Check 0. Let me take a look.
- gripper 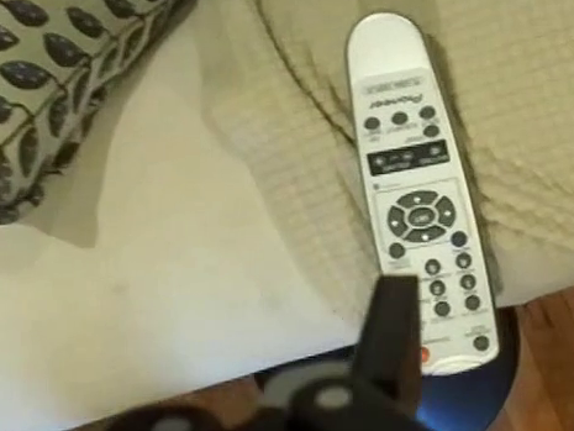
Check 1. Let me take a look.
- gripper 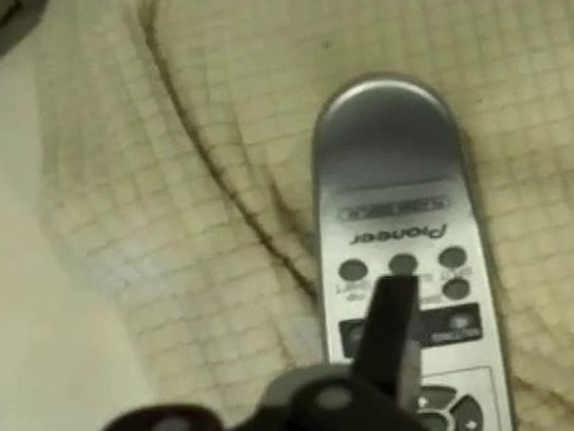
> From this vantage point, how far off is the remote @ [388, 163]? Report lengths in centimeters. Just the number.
21
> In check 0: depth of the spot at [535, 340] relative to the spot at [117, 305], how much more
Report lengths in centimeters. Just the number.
60
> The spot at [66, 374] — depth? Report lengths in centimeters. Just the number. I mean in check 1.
27
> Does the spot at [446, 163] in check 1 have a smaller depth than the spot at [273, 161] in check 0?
yes
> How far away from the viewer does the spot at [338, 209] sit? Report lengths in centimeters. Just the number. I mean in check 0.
42
